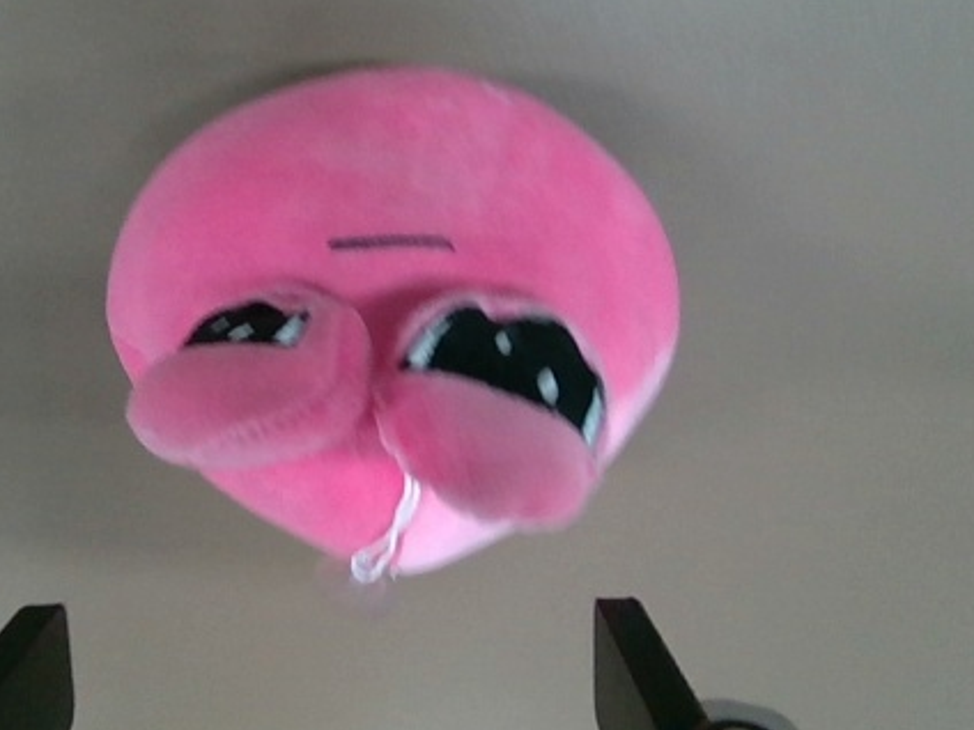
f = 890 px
Alignment to the toy seen at [387, 315], two components please: lateral and vertical. Answer in centimetres. Answer in a sentence.
To aim the arm at the toy seen at [387, 315], jog it 1.0cm right and 4.4cm up.
Compute the depth of the toy seen at [387, 315] in camera coordinates. Answer in centimetres. Answer in a sentence.
Seen from the camera, the toy seen at [387, 315] lies at a depth of 24.1cm.
